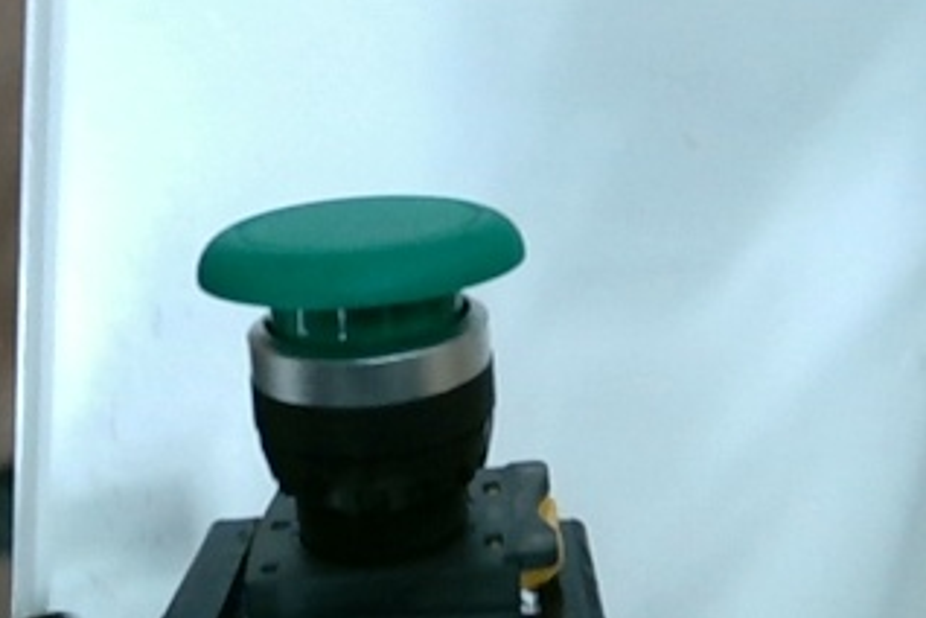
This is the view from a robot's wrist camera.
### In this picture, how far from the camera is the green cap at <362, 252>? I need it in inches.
Close to 5.1 in.

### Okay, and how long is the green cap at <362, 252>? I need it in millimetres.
close to 37 mm

